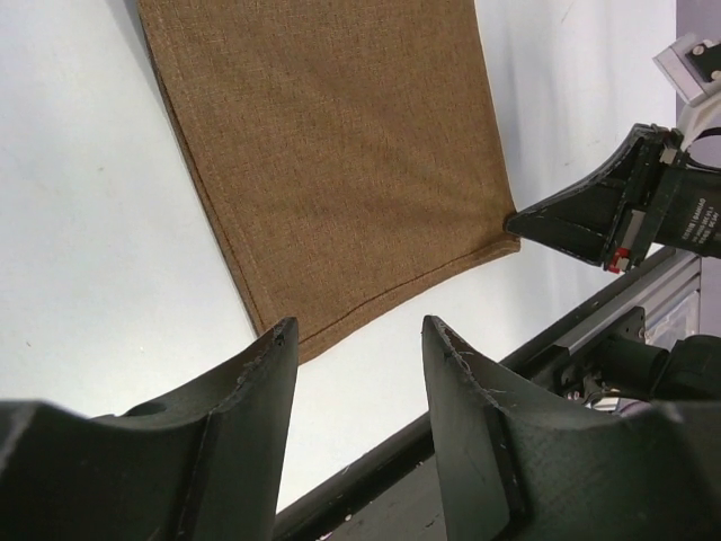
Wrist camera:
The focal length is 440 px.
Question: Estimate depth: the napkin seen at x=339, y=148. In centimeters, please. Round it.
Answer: 29

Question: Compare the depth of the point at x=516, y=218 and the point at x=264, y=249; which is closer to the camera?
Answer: point at x=264, y=249

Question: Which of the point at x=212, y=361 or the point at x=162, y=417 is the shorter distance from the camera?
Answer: point at x=162, y=417

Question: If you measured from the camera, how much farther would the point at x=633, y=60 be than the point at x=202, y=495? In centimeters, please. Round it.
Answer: 44

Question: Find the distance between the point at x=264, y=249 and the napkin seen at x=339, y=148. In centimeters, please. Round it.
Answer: 8

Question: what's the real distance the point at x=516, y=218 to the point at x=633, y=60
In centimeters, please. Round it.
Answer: 31

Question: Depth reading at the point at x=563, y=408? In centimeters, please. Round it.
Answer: 7

